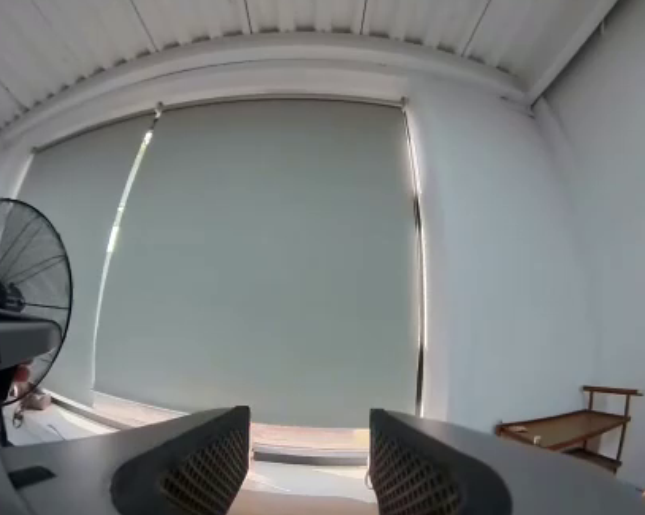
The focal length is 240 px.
point (408, 195) depth	131.0 cm
point (213, 133) to point (297, 371) depth separation	39.9 cm
depth at point (297, 455)	93.3 cm
point (338, 436) distance to camera	98.3 cm
